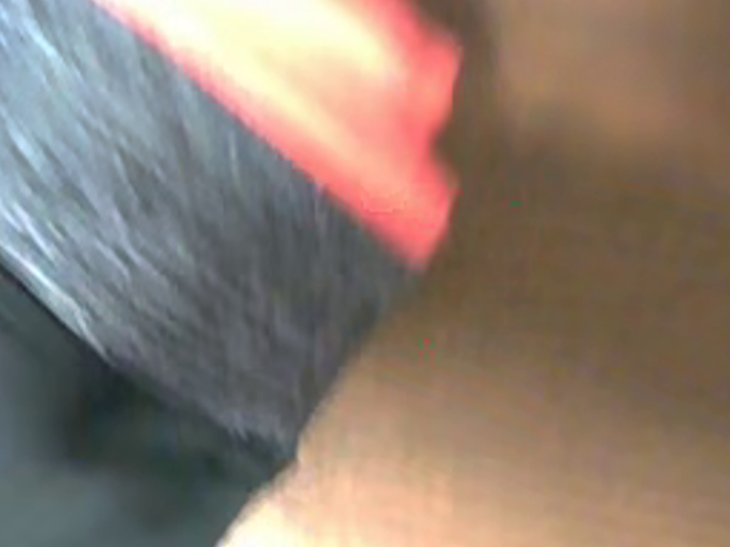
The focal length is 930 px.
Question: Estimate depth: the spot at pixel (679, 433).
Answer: That's 6.5 in.

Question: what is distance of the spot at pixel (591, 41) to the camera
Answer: It's roughly 6.7 in from the lens.

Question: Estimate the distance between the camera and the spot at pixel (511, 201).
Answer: About 6.6 in from the camera.

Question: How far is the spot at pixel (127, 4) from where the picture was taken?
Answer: The depth is 6.4 in.

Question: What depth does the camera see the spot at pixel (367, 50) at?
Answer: The depth is 6.4 in.

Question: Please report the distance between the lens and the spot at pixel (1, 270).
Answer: Looks like 6.4 in.

